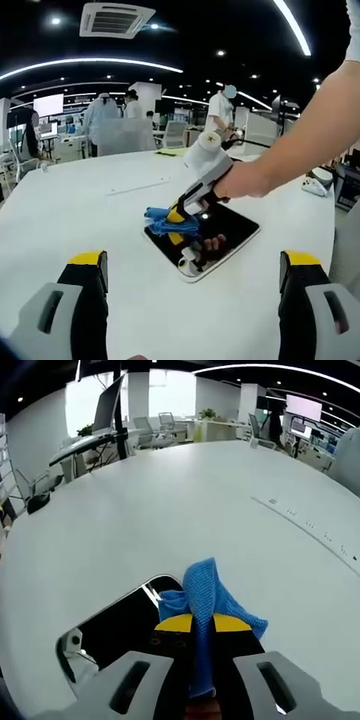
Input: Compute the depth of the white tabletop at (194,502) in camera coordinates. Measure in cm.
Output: 26.1 cm
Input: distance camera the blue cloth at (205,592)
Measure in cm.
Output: 11.3 cm
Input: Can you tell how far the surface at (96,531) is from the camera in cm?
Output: 22.4 cm
